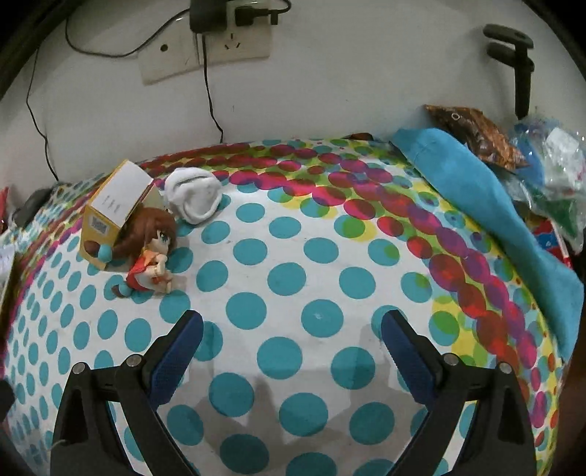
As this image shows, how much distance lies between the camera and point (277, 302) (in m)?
0.13

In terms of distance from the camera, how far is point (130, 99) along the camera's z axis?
0.652 ft

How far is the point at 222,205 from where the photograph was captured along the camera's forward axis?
0.623 feet

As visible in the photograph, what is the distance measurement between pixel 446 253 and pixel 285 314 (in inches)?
5.28

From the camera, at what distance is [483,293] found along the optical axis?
0.408ft

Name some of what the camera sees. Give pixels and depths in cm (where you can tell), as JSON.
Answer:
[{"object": "yellow box", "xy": [110, 216], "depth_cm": 10.2}, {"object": "rolled white sock", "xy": [194, 200], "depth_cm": 16.4}, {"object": "wall socket", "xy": [244, 46]}, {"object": "blue cloth", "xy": [487, 205]}]

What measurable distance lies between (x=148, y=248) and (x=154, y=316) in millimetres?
46

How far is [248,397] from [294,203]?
0.15 metres

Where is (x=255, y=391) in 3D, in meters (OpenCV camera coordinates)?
(-0.019, 0.074, 0.099)

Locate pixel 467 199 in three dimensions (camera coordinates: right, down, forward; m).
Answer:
(0.169, -0.048, 0.165)

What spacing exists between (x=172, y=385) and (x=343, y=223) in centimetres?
15.5

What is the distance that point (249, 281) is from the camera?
142 mm

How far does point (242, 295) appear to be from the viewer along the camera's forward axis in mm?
135

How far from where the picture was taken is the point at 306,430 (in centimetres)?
8.5

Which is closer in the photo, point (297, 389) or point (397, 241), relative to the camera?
point (297, 389)

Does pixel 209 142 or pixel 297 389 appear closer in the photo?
pixel 297 389

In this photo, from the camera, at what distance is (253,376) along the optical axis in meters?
0.10

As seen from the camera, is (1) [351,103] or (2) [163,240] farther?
(1) [351,103]
